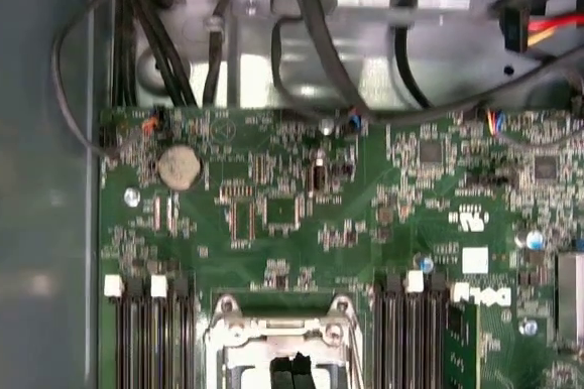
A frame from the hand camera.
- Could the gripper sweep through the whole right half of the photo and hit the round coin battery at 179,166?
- No.
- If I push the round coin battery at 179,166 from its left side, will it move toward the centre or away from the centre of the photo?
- Toward the centre.
